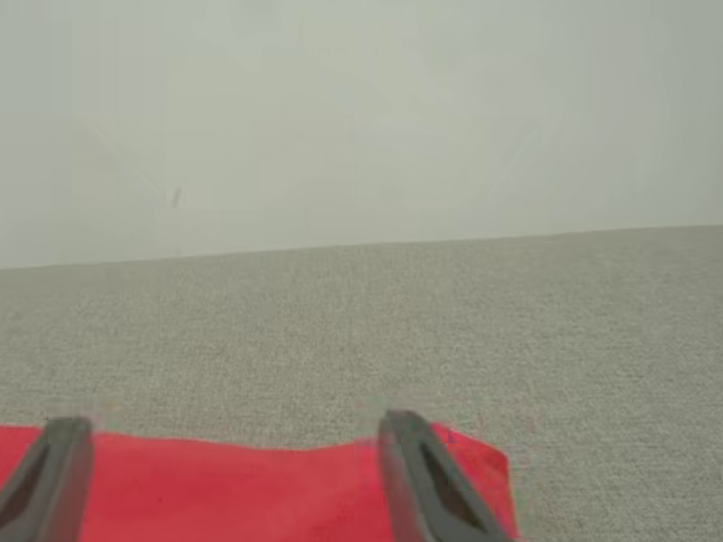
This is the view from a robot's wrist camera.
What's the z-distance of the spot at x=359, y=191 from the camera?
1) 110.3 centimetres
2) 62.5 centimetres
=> 2) 62.5 centimetres
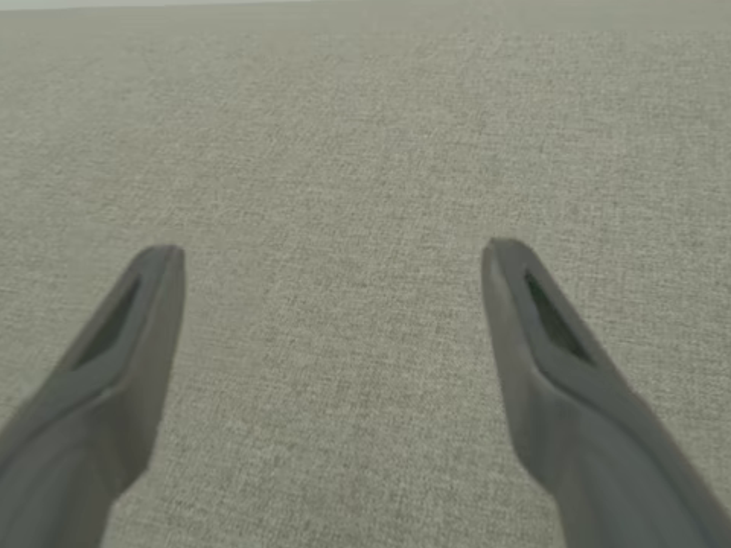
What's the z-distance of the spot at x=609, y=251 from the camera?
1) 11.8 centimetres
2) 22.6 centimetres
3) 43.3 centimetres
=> 2) 22.6 centimetres
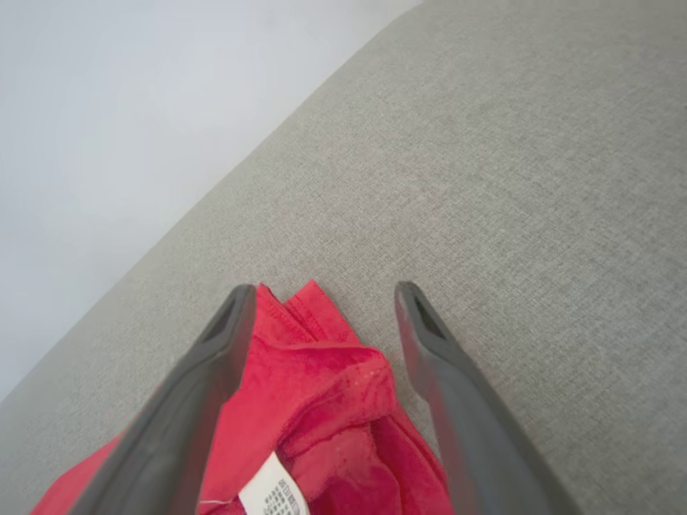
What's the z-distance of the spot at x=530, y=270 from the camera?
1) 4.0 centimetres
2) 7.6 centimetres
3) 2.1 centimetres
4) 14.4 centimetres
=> 4) 14.4 centimetres
